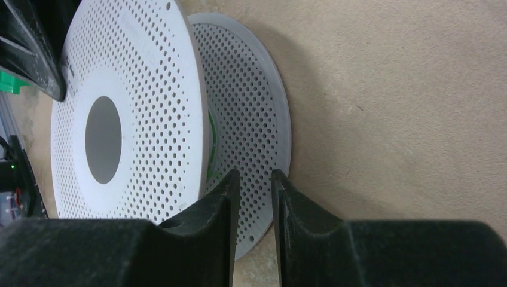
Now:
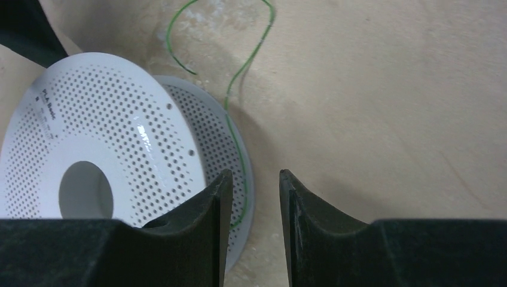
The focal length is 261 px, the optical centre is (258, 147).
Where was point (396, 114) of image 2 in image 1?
out of view
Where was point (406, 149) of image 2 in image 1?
[496, 14]
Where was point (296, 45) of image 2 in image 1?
out of view
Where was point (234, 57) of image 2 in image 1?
out of view
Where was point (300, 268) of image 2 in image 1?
on the gripper
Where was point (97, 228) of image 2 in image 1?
on the gripper
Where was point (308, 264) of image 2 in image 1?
on the gripper
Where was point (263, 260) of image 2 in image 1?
hidden
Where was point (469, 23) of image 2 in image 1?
out of view
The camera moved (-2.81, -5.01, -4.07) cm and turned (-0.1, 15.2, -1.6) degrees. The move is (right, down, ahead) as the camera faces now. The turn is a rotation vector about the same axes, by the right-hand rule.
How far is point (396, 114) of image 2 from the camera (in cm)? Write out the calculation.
Same point in image 1: out of view, so can't triangulate
Depth by eye ≈ 16.2 cm
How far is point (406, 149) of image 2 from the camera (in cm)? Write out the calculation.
Same point in image 1: (496, 14)
Lens distortion: small
Corrected for the turn = (496, 14) rotated by (0.1, -15.2, 1.6) degrees = (395, 41)
Disparity in y = 41 - 149 = -108 px
Pixels from centre = 41 - 147 = -106 px
Depth = (focal length · move down - pixels from centre · move ahead) / disparity = (261 · (-5.01) - (-106) · (-4.07)) / (-108) = (-1307.61 - 431.42) / (-108) = -1739.03 / (-108) = 16.1 cm
